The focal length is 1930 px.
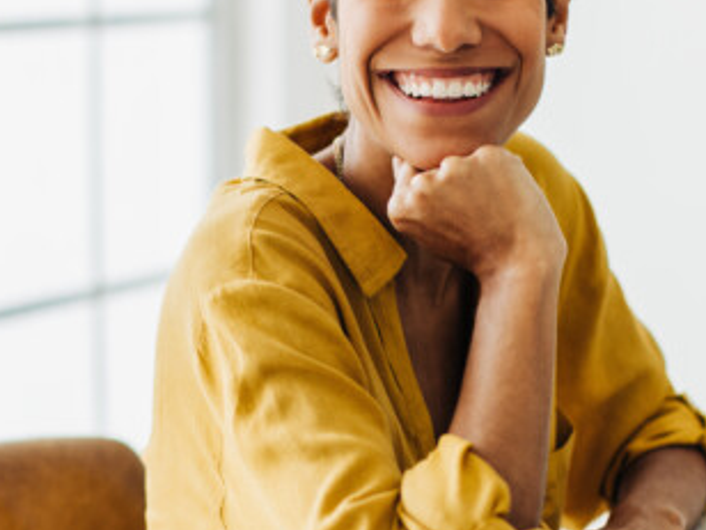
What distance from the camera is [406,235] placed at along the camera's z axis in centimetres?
169

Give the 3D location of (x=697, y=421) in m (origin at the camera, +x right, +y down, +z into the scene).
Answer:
(0.34, 0.15, 1.88)

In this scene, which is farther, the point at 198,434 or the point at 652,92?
the point at 652,92

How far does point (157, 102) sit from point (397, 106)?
1596mm

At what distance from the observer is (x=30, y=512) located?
1.75 metres

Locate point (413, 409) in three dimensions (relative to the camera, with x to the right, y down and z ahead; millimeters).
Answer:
(51, 122, 1632)

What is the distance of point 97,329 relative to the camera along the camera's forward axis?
3110mm

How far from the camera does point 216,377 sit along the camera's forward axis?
4.91 ft

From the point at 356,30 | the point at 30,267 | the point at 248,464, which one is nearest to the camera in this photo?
the point at 248,464

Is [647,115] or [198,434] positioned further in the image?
[647,115]

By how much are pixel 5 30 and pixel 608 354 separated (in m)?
1.25

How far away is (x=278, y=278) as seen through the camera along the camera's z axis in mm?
1513

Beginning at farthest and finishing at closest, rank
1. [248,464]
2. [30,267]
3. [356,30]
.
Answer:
[30,267] > [356,30] > [248,464]

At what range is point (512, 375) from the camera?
1513 mm

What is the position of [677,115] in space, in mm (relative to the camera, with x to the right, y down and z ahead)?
(555, -255, 3317)

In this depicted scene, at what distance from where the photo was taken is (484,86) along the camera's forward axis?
1.71 m

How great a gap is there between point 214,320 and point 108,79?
5.52 ft

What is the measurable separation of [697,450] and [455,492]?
56cm

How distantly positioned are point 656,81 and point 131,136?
902mm

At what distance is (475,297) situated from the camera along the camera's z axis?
1777 millimetres

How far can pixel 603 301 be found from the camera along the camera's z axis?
194 cm

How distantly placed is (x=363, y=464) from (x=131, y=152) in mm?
1849
